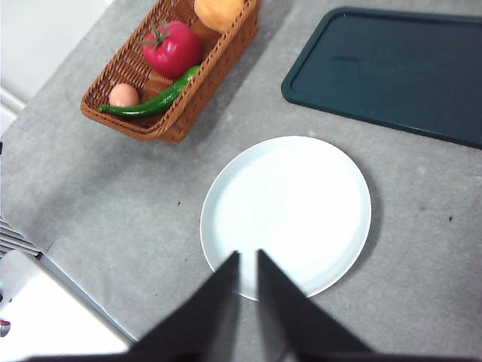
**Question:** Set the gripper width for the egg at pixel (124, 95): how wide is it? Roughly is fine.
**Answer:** about 5 centimetres

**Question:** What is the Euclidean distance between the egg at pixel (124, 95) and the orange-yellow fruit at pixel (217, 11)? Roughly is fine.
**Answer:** about 19 centimetres

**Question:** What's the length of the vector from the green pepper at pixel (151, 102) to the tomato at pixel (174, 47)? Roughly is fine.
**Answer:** about 9 centimetres

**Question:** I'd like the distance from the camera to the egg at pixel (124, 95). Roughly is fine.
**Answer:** about 54 centimetres

